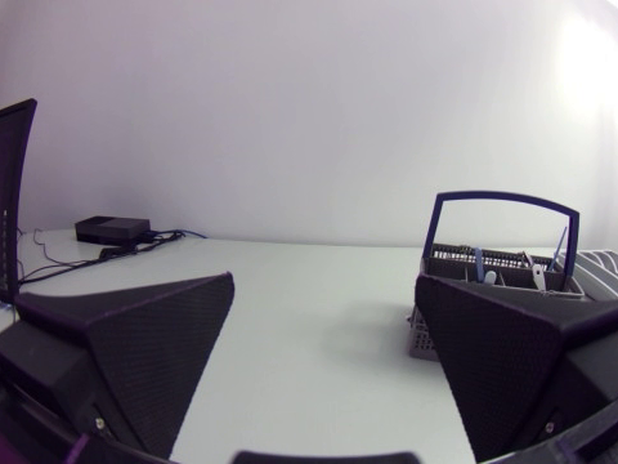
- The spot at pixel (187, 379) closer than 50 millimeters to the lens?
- No.
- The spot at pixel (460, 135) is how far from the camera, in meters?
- About 0.715 meters.
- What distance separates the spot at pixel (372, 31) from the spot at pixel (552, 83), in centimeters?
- About 65.7 centimeters.
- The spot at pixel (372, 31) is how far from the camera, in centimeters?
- About 65.0 centimeters.
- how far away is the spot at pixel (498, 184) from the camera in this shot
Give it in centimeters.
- About 74.3 centimeters.
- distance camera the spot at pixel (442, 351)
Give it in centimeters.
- About 8.3 centimeters.
